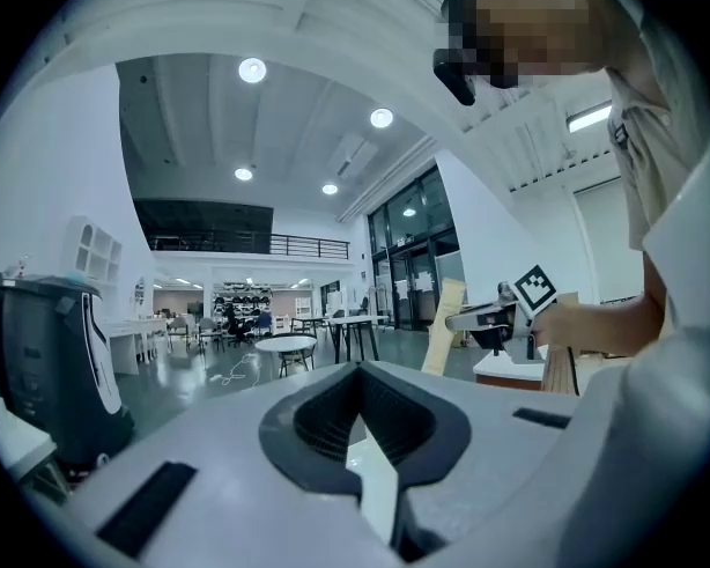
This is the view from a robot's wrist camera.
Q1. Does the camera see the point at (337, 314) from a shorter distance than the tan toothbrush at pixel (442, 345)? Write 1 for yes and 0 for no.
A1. 0

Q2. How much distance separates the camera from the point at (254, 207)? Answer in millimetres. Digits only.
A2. 5886

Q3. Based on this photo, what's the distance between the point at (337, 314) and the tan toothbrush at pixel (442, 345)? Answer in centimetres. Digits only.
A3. 476.9

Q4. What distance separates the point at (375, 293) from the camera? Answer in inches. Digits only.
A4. 253.3

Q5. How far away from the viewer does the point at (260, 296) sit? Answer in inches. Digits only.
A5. 218.7

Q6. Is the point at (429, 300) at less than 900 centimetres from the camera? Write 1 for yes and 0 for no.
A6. 1

